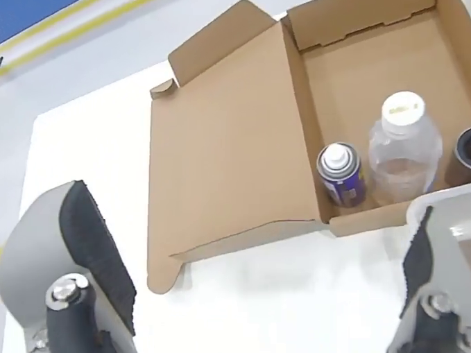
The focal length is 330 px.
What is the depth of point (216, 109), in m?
0.496
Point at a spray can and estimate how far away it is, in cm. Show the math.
Location: (340, 170)
Opposite edges: (322, 180), (361, 170)
Span in pixels = sqrt((361 - 322)^2 + (180 - 170)^2) = 40 px
Real span ≈ 4.1 cm
Depth = focal length * real span / span in pixels = 330 * 4.1 / 40 = 33.8 cm
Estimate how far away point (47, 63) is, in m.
2.278
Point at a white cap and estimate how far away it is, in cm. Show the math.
Location: (405, 107)
Opposite edges: (382, 126), (419, 96)
Span in pixels = sqrt((419 - 382)^2 + (126 - 96)^2) = 48 px
Real span ≈ 3.3 cm
Depth = focal length * real span / span in pixels = 330 * 3.3 / 48 = 22.7 cm
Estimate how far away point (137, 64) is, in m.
1.951
